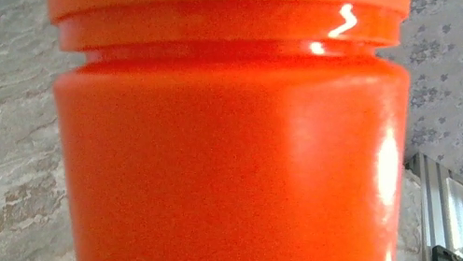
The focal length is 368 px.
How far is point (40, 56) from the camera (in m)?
0.479
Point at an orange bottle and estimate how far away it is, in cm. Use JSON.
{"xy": [230, 206], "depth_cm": 4.7}
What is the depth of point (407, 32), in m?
0.588
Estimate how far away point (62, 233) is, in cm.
35.7
